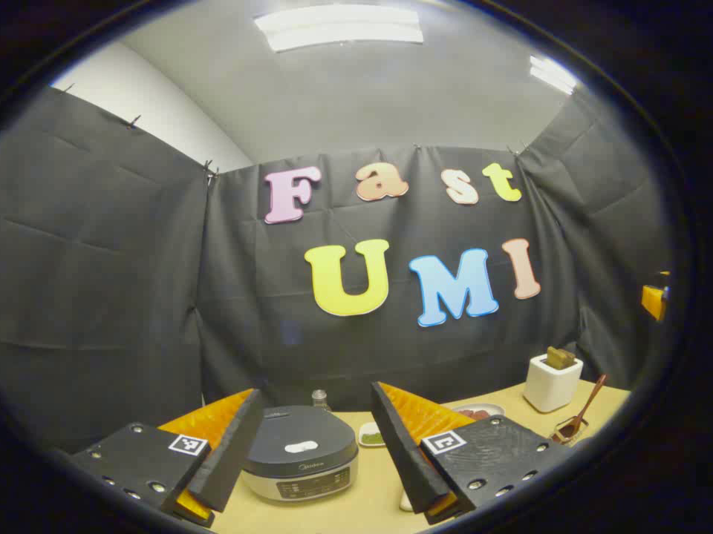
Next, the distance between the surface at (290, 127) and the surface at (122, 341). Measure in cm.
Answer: 314.2 centimeters
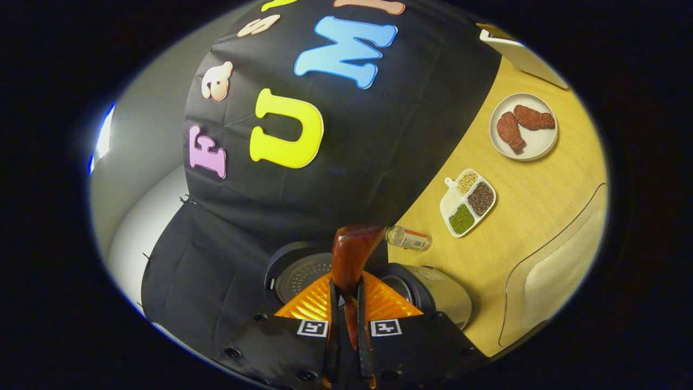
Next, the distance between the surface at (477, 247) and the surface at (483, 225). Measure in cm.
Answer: 6.4 centimeters
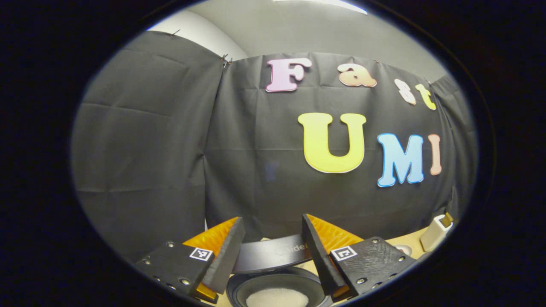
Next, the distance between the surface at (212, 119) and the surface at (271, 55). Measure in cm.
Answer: 77.2 centimeters
